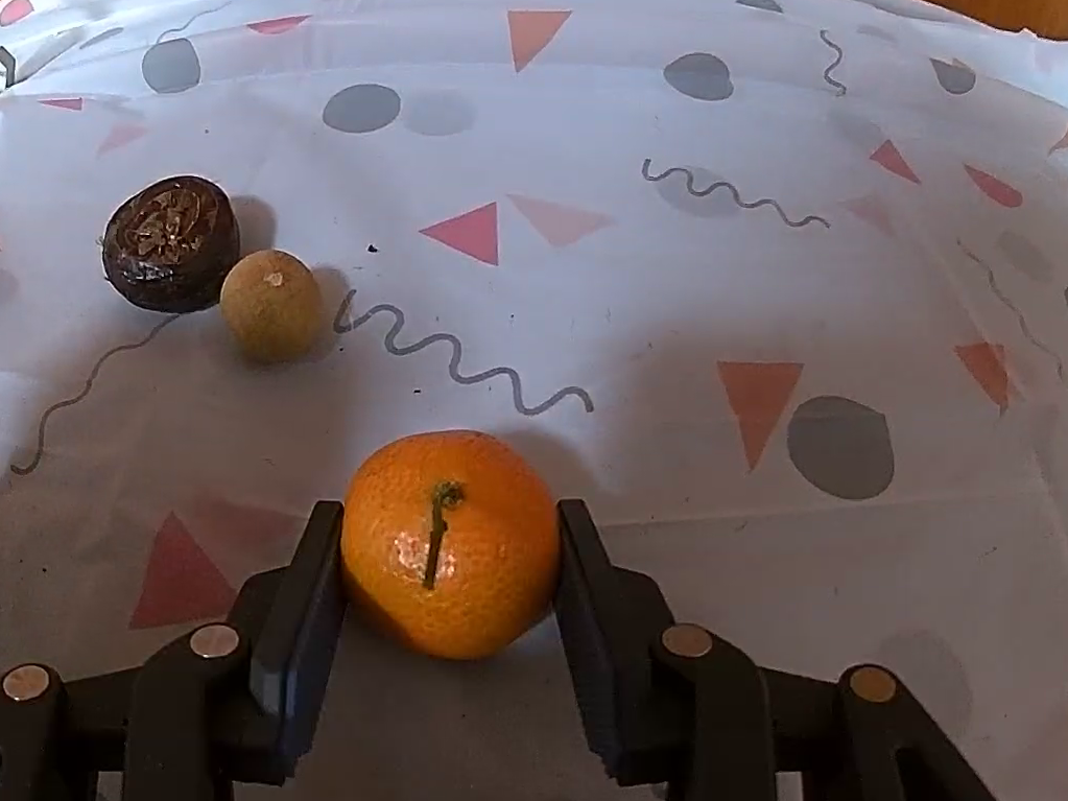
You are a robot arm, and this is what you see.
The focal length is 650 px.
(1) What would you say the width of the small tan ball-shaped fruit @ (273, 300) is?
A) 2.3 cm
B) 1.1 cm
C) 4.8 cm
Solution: A)
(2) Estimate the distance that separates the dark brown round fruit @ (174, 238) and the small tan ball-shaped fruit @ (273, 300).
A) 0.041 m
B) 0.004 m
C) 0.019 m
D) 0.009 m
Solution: A)
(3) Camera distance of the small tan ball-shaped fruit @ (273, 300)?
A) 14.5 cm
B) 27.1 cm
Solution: A)
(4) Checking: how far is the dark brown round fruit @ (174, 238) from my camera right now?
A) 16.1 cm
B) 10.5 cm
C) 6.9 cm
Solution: A)
